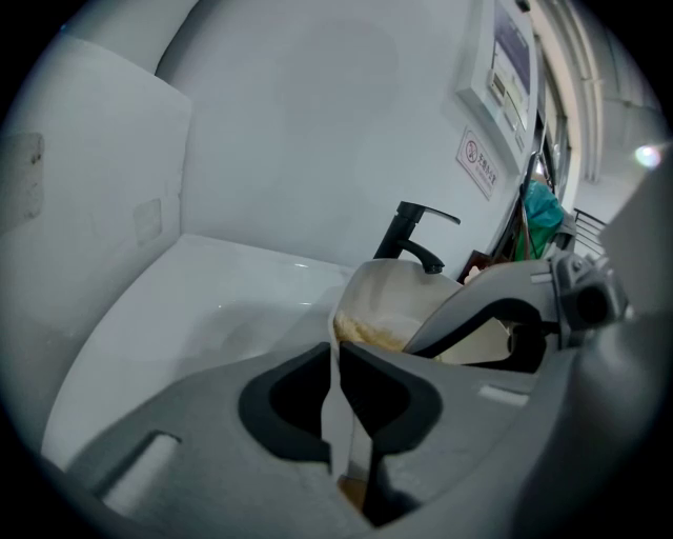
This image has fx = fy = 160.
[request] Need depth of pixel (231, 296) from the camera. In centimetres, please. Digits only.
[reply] 16.7
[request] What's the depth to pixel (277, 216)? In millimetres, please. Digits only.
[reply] 275
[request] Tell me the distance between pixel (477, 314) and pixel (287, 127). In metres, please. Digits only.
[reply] 0.330
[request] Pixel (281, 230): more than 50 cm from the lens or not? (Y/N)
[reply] N
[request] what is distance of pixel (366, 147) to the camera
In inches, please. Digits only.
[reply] 10.1
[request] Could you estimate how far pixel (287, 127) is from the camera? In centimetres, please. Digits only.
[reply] 20.7
